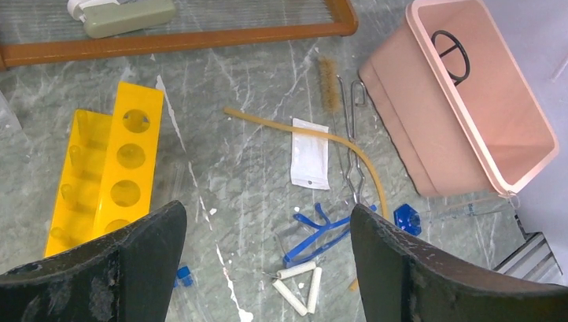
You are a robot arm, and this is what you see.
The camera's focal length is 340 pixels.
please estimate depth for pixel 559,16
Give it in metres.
Depth: 0.608 m.
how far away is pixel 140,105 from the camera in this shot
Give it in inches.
11.6 in from the camera.
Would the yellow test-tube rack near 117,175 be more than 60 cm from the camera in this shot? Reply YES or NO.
NO
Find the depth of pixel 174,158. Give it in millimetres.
The depth is 386 mm.
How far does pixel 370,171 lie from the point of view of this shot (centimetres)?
Approximately 52.2 cm.
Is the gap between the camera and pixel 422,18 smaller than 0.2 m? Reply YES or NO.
NO
